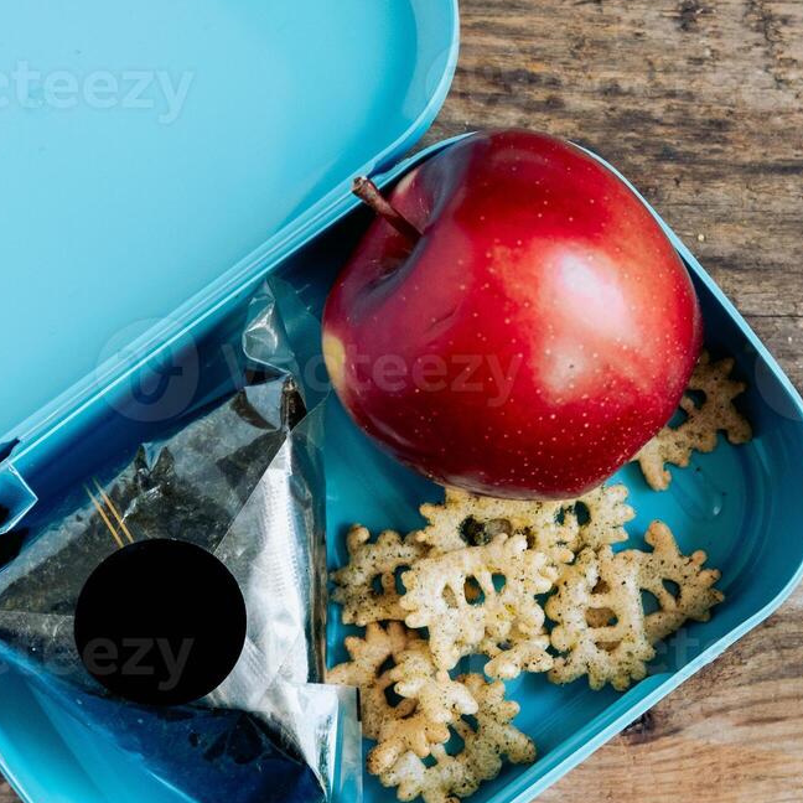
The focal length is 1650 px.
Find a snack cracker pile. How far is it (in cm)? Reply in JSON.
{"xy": [516, 611], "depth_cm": 34.7}
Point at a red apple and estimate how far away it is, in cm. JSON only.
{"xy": [512, 317], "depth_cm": 30.9}
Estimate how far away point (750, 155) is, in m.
0.365
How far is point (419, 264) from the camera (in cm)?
31.0
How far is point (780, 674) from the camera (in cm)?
36.5
